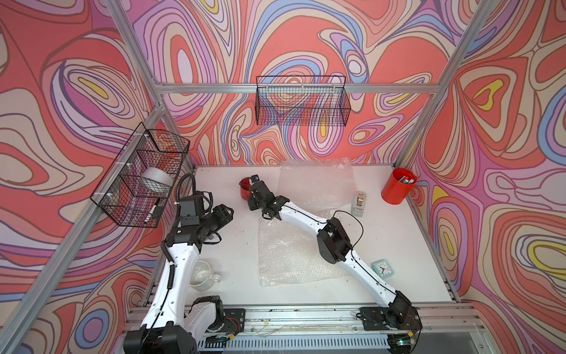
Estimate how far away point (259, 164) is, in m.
1.26
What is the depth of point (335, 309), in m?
0.78
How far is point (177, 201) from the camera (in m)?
0.59
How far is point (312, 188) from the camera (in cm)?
112.4
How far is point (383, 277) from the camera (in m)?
0.82
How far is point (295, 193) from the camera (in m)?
1.11
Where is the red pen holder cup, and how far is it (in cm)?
(396, 189), 98.8 cm
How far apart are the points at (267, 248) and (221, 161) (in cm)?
59.7
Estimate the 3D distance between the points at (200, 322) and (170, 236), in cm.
23.1
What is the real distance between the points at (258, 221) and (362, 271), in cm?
49.1
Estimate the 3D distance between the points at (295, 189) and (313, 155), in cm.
24.4
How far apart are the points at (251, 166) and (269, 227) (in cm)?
43.0
